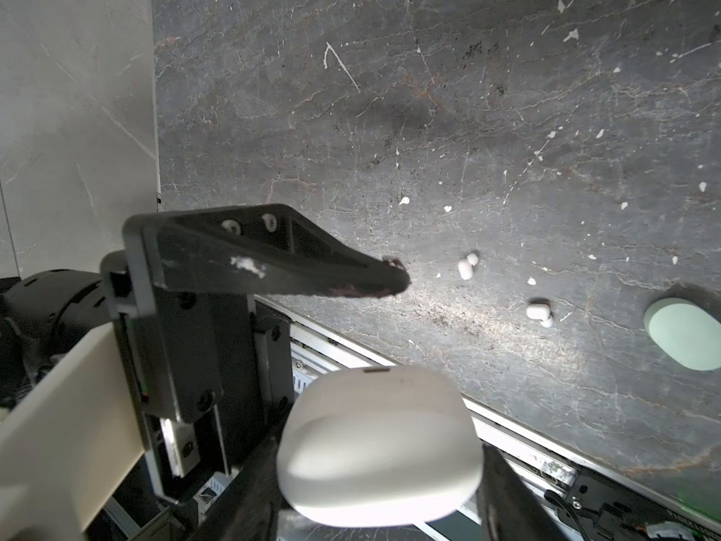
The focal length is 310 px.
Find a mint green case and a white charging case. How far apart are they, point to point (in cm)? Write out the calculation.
Mint green case: pixel (689, 334), depth ~ 25.4 cm
White charging case: pixel (376, 437), depth ~ 8.7 cm
Offset in the image plane ~ 25.3 cm
Depth offset = 25.4 - 8.7 = 16.7 cm
Straight-line distance = sqrt(offset in the image plane**2 + depth offset**2) = sqrt(25.3**2 + 16.7**2) = 30.3 cm
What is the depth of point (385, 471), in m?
0.086
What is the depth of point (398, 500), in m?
0.088
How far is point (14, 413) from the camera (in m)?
0.082
